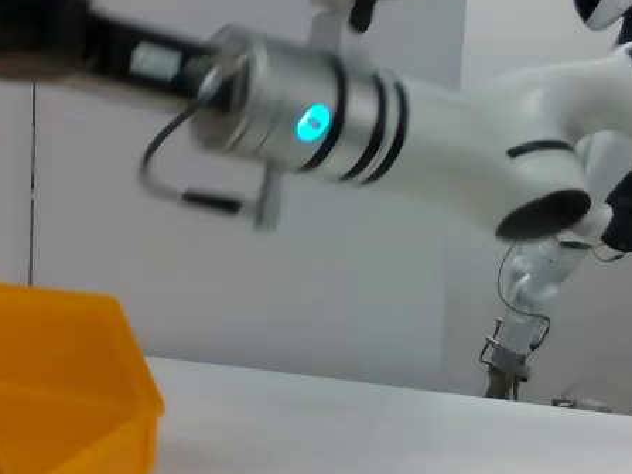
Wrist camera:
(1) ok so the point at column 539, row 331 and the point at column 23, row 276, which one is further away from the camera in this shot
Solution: point at column 539, row 331
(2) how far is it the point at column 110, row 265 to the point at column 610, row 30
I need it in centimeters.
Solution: 180.0
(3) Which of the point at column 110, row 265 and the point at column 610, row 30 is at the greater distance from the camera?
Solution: point at column 610, row 30
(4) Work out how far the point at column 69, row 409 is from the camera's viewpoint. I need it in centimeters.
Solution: 48.3
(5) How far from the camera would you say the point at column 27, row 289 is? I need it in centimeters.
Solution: 49.4
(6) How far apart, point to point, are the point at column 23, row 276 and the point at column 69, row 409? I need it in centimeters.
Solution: 37.1
